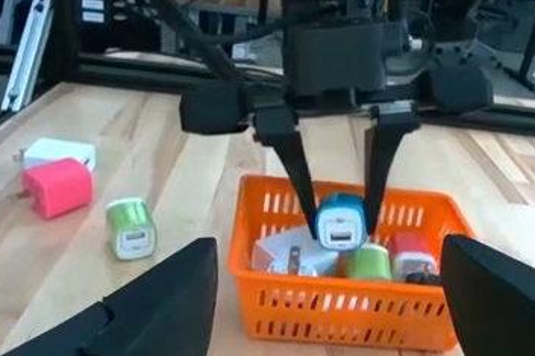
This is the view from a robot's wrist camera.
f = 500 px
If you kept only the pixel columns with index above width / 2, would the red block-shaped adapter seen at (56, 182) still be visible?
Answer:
No
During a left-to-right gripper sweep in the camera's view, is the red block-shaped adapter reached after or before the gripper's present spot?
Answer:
Before
